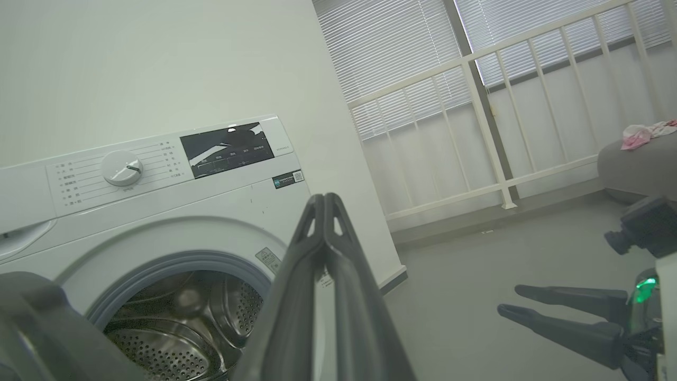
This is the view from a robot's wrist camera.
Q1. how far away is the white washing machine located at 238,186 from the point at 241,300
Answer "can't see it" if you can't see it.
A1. 0.5 m

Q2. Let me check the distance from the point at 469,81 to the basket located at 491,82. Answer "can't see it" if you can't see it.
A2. can't see it

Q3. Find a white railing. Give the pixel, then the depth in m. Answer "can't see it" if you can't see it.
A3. 476,106, 1.6 m

